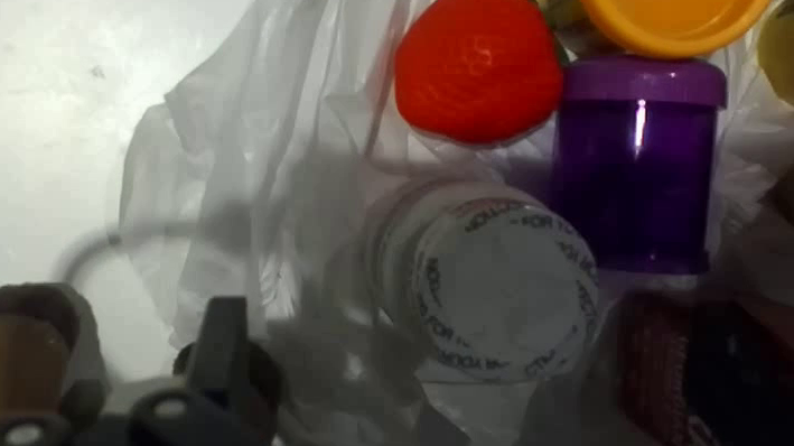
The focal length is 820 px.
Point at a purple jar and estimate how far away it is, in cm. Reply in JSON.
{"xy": [638, 176], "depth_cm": 22.3}
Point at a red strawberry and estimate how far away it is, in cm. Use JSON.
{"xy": [479, 65], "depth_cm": 21.7}
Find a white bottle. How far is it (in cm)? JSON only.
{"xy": [508, 287], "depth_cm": 17.7}
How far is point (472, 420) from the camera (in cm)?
25.9
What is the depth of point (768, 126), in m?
0.257
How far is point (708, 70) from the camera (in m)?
0.216
